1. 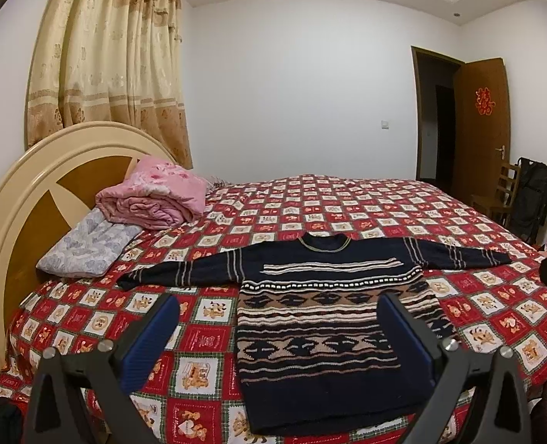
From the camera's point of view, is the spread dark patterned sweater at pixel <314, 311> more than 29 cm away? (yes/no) yes
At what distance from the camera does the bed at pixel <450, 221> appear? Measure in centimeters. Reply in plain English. The bed at pixel <450, 221> sits about 81.7 cm away.
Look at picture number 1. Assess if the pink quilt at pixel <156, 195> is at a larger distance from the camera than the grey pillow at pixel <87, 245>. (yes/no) yes
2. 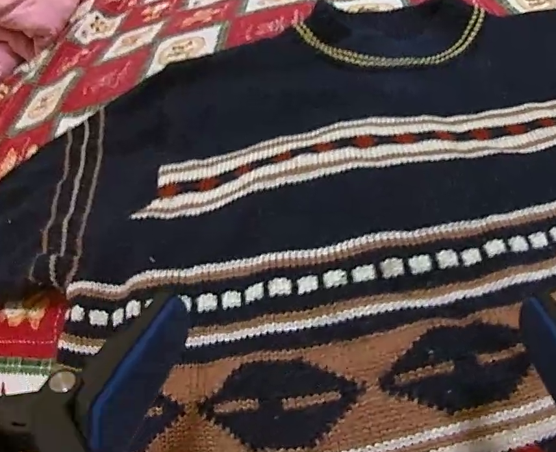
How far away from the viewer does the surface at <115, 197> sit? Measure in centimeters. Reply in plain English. Close to 24.7 cm.
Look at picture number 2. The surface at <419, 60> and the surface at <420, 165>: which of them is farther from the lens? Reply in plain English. The surface at <419, 60> is more distant.
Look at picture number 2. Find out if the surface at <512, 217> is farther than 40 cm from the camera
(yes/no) no
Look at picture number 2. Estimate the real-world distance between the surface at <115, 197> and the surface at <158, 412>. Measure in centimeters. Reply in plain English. Around 14.5 cm, point to point.
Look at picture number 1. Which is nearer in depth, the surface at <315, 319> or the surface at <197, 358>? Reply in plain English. The surface at <197, 358> is nearer the lens.
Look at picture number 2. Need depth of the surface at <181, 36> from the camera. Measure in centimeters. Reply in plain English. The surface at <181, 36> sits about 39.4 cm away.
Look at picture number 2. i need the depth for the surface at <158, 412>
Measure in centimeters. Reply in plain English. Depth: 15.4 cm.
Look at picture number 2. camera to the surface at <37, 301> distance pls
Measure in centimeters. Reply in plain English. The surface at <37, 301> sits about 22.5 cm away.
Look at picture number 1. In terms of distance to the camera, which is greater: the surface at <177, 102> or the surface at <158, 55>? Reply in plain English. Looks like the surface at <177, 102>.
